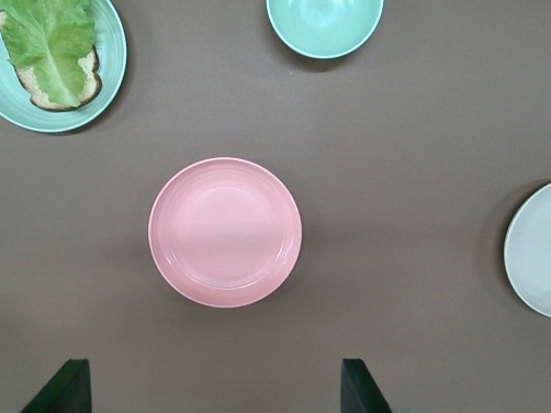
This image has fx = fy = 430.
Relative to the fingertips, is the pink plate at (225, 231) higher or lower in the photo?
In the photo, the pink plate at (225, 231) appears higher than the fingertips.
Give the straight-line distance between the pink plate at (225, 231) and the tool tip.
412 millimeters away.
